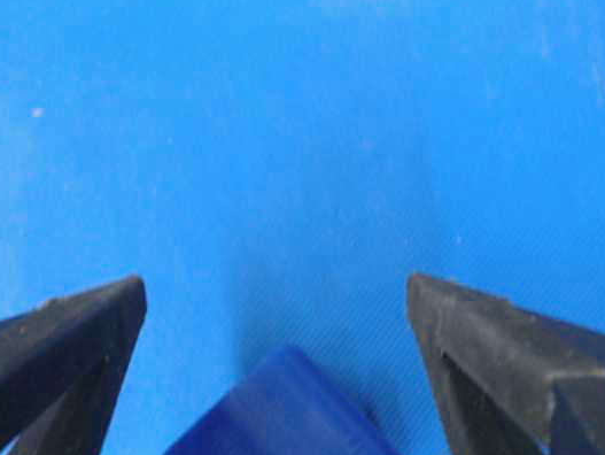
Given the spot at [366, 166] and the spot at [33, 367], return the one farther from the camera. spot at [366, 166]
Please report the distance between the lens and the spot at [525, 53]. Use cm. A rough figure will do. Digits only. 22
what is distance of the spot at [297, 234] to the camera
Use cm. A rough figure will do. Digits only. 21
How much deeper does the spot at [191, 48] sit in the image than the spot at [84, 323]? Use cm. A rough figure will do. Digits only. 10
